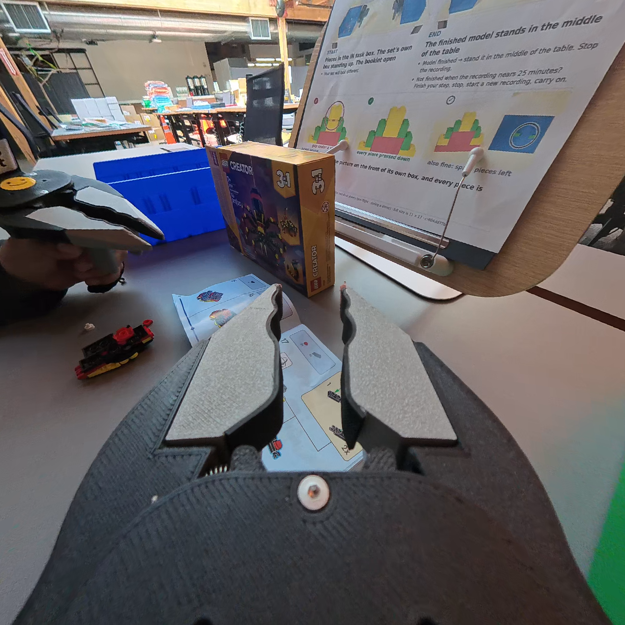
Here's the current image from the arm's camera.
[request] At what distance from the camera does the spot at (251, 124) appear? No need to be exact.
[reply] 155 cm
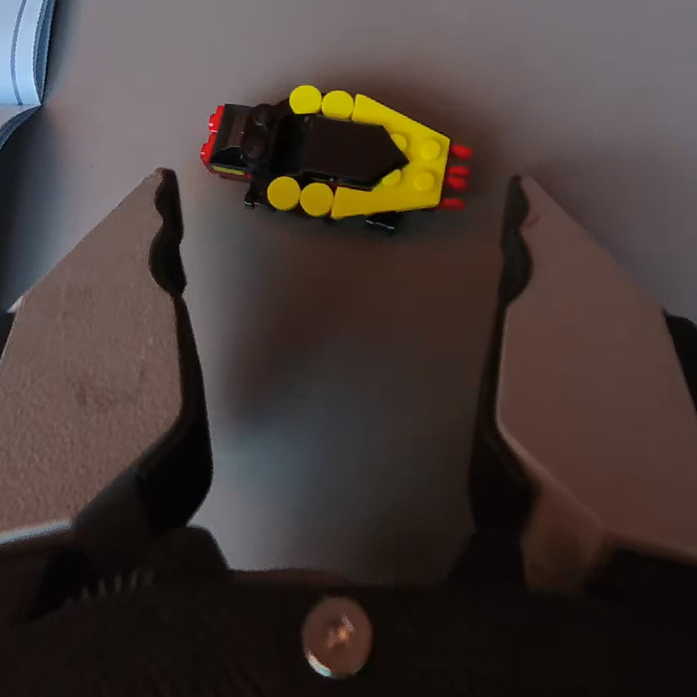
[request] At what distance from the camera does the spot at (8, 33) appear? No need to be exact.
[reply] 15 cm
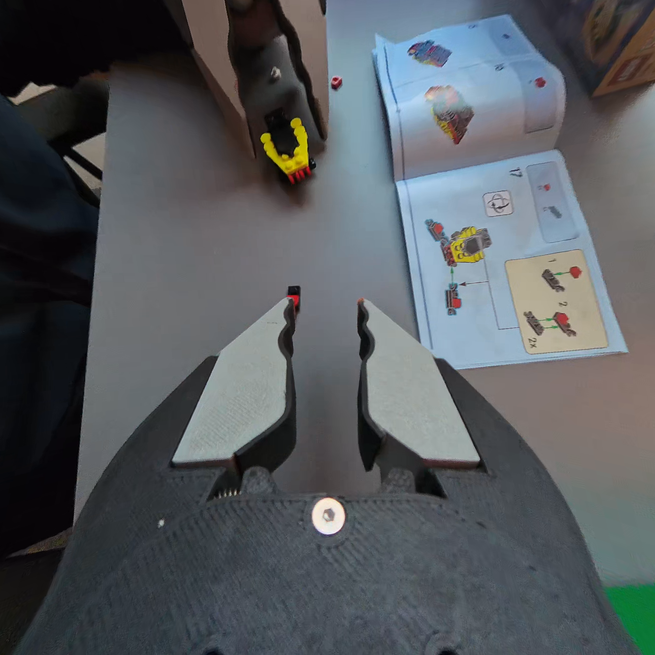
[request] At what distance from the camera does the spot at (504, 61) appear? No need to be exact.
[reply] 18 cm
